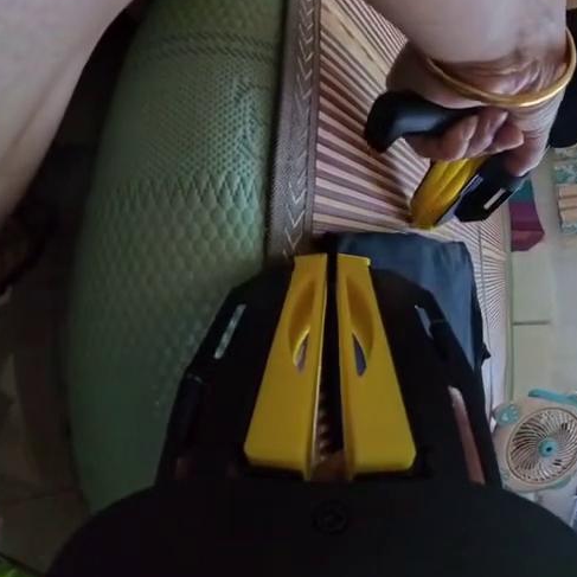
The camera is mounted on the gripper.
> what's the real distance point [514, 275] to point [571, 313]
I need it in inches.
23.6 in
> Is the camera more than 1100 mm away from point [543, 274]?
yes
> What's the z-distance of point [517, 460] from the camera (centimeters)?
116.4 cm
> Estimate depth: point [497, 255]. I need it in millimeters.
1609 mm
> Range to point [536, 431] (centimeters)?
112.9 cm
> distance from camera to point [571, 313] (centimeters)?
210.0 cm
